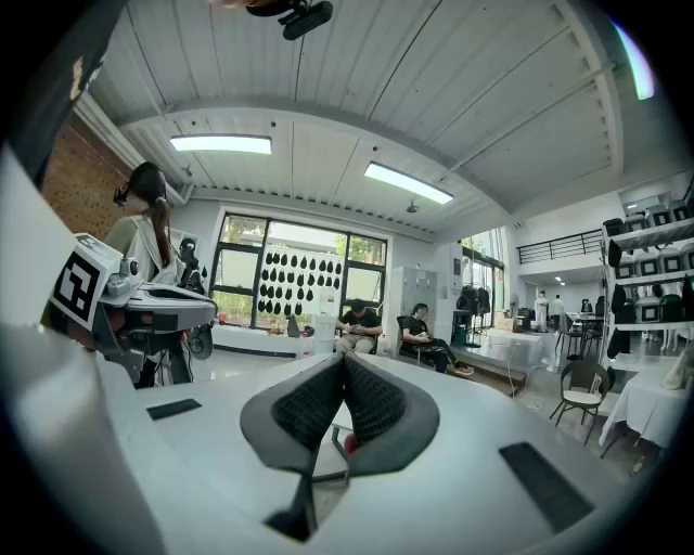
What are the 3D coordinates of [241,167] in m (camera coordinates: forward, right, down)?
(1.935, -1.591, -1.582)

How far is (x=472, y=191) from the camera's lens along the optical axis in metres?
1.747

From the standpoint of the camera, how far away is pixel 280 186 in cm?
249.2

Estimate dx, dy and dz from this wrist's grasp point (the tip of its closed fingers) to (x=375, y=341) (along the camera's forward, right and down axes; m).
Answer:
(2.244, 0.438, 1.003)

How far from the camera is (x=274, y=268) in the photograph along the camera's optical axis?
3032 mm

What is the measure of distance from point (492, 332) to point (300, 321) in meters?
5.642

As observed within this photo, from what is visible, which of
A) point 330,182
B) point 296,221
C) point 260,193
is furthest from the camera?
point 296,221

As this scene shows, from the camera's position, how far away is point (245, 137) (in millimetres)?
1129

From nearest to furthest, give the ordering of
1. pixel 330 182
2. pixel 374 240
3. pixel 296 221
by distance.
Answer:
1. pixel 330 182
2. pixel 296 221
3. pixel 374 240

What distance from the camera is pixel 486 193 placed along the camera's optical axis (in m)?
1.734

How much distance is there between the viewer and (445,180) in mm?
1916

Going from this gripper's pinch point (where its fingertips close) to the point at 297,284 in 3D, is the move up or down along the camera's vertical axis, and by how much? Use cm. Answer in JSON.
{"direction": "down", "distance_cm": 17.9}

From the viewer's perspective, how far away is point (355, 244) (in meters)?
3.588

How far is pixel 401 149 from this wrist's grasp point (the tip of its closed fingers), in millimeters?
1914

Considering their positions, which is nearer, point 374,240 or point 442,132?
point 442,132

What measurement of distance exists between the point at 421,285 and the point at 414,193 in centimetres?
173.3

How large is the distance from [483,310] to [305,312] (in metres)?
4.688

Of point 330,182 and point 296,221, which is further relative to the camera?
point 296,221

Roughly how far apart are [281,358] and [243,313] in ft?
3.663

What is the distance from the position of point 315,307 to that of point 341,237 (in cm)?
157.7

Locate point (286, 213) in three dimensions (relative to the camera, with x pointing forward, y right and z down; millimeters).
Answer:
(2881, -1148, -1134)

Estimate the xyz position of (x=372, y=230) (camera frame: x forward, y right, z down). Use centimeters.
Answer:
(335.7, 52.9, -89.9)

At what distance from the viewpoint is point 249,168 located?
1985 mm

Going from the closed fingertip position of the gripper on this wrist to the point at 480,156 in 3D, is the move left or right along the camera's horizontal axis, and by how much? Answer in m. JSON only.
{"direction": "right", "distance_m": 1.574}

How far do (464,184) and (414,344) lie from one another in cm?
228.9

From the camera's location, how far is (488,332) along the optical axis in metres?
4.015
